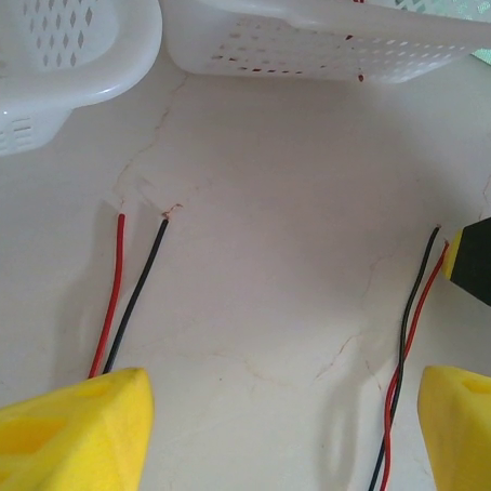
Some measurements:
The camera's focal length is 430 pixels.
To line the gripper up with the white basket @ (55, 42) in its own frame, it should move 10.9cm to the left and 6.6cm up.
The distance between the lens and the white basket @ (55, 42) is 20.1cm.
